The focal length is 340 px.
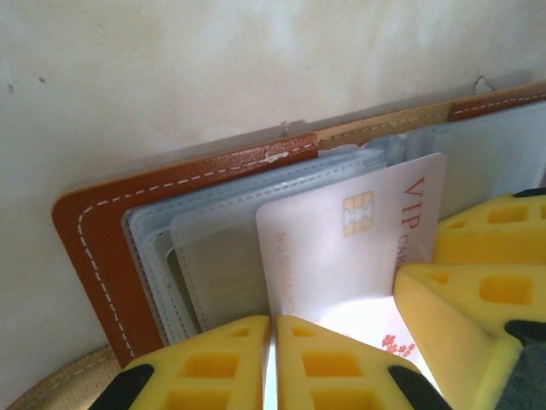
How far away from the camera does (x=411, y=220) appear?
9.5 centimetres

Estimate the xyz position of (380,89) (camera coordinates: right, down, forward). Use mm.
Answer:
(29, -30, 86)

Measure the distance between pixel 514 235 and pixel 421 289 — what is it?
32mm

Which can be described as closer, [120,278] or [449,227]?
[120,278]

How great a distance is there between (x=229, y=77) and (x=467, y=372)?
0.272 feet

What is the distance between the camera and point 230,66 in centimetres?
6.7

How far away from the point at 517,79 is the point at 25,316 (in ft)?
0.499

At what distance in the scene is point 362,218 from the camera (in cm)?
8.8

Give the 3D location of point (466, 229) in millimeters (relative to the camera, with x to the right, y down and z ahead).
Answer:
(60, 7, 101)

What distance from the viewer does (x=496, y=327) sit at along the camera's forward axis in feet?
0.220

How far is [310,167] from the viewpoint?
7.8 centimetres

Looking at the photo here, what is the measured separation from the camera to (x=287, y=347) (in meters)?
0.071

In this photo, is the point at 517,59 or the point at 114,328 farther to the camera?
the point at 517,59

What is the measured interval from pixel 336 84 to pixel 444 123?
0.038 meters

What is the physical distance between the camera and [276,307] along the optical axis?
8.9 cm

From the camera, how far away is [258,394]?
0.194 ft

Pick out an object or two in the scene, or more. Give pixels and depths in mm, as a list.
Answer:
- gold chip (359, 213): 87 mm
- card holder (94, 248): 66 mm
- pockets (213, 256): 76 mm
- counter (213, 68): 66 mm

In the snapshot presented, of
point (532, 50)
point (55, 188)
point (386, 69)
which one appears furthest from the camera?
point (532, 50)
